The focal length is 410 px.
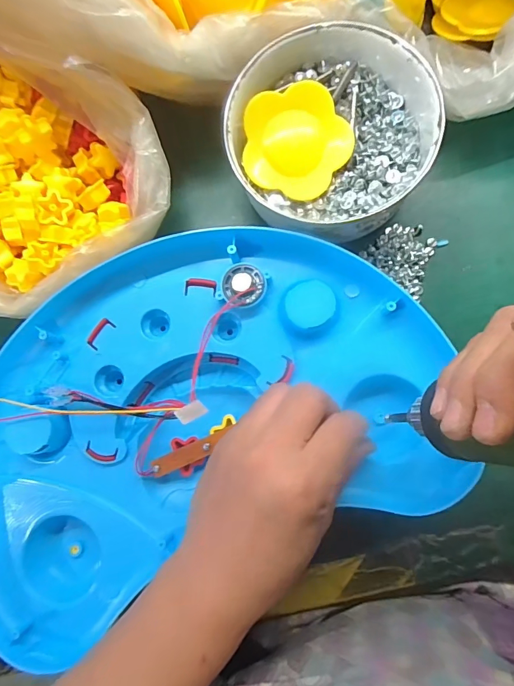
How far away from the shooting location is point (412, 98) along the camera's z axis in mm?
299

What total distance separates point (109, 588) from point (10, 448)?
0.114 m

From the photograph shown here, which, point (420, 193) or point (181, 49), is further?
point (420, 193)

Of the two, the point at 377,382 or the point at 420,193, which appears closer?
the point at 377,382

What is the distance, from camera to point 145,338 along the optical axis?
0.288 m

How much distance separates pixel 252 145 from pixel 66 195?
143 mm

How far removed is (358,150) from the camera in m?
0.305

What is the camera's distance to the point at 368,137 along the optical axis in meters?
0.307

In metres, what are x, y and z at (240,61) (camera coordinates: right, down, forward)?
(-0.011, -0.193, 0.280)

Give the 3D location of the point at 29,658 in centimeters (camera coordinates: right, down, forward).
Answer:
(-14.1, 19.5, 25.2)

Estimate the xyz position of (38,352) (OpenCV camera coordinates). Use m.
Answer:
(-0.153, 0.007, 0.284)

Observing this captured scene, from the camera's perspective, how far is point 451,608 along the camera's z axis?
25.3 centimetres

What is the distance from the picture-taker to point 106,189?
0.309m

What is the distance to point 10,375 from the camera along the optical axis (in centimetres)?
27.8

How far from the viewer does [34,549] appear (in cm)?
27.7

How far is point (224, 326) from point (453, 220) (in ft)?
0.632

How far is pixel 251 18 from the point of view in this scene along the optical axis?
0.267 m

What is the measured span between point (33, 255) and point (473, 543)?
0.369 m

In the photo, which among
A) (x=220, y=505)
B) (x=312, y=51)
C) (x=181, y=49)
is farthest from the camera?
(x=312, y=51)

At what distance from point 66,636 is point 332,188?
1.160 ft

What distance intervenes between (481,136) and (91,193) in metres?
0.305

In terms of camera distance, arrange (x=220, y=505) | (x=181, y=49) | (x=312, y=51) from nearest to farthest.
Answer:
(x=220, y=505)
(x=181, y=49)
(x=312, y=51)

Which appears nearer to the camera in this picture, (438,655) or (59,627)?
(438,655)
